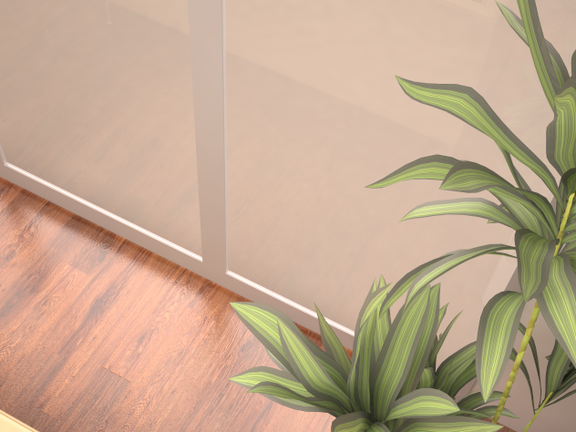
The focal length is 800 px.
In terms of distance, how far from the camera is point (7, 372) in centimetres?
282

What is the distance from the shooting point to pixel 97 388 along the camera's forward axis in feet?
9.17

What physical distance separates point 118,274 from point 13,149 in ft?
2.05

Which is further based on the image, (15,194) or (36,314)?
(15,194)

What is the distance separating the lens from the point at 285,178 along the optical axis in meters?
2.41

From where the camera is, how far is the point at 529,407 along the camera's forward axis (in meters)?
2.64

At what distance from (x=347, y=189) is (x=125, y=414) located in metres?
1.15

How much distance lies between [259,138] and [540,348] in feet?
3.43

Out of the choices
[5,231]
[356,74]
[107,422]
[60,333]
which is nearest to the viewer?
[356,74]

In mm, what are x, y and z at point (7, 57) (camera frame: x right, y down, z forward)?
(-914, -512, 2690)

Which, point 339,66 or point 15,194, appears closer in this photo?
point 339,66

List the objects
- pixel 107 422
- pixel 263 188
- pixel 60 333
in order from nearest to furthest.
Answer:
pixel 263 188
pixel 107 422
pixel 60 333

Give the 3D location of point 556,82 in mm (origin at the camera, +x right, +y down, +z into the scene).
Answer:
(387, -191, 1178)

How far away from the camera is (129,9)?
223 cm

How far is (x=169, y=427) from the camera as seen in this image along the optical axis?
107 inches

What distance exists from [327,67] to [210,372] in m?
1.30

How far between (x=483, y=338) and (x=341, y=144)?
1034 millimetres

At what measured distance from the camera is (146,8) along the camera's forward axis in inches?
86.4

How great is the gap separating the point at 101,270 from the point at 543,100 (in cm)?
190

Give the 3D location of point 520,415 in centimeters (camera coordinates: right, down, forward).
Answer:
(80, 68, 270)

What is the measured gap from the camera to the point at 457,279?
2.34 m

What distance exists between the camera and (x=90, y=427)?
2705 millimetres
